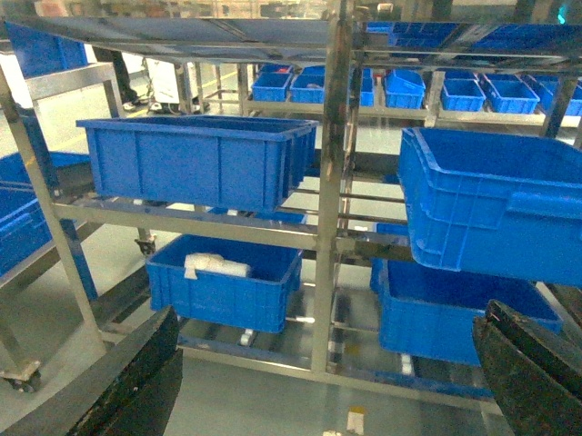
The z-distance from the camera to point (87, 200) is 85.7 cm.
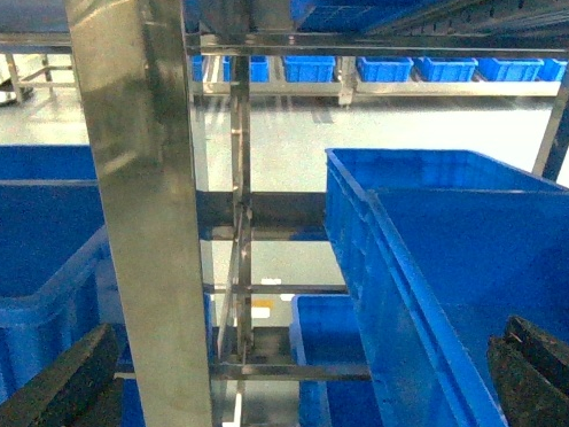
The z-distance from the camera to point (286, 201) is 101.7 cm.
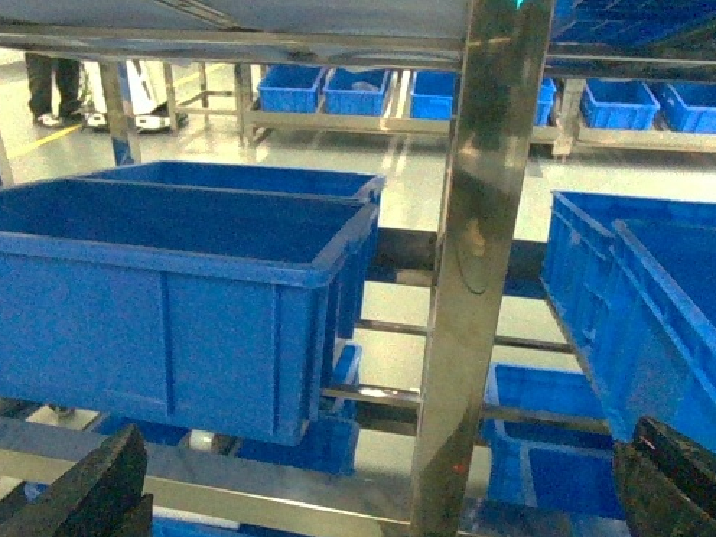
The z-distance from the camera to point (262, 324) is 47.7 cm.
